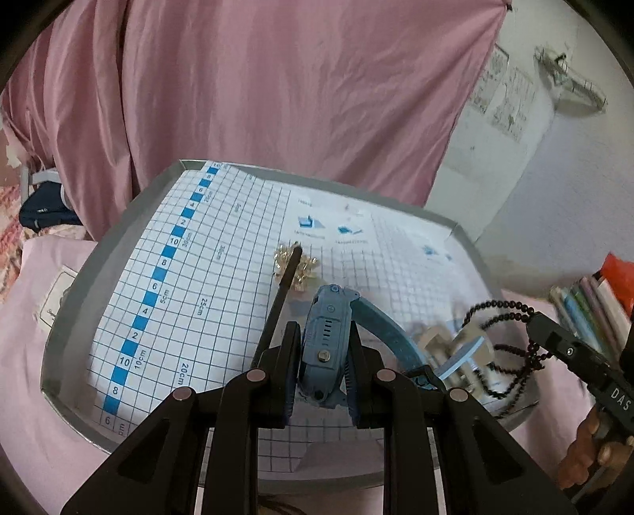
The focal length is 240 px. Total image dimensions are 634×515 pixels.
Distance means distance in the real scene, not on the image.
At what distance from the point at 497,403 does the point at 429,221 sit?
222mm

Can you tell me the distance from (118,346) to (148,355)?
2.2cm

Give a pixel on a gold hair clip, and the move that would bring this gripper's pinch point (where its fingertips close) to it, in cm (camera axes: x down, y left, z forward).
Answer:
[304, 271], offset (-3.2, 1.0, 5.2)

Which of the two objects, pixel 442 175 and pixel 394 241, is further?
pixel 442 175

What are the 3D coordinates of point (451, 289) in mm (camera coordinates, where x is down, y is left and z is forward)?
(24, -141, 230)

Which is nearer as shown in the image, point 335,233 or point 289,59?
point 335,233

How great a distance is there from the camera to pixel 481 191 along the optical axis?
30.92 inches

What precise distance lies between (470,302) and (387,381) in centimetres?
21.0

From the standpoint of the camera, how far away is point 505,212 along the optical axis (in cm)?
82.2

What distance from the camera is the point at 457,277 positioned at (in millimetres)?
250

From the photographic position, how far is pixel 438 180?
2.481 ft

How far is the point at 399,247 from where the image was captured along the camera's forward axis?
244 millimetres

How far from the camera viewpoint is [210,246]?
0.570 feet

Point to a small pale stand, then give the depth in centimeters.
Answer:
[481, 357], 13.2 centimeters

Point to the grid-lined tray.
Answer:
[71, 302]

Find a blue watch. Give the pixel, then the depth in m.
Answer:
(327, 328), 0.097 m

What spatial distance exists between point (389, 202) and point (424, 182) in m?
0.508

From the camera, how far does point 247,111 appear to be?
510 mm

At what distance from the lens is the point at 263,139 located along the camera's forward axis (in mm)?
572

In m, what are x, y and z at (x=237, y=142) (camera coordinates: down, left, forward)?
(-0.340, 0.220, 0.575)
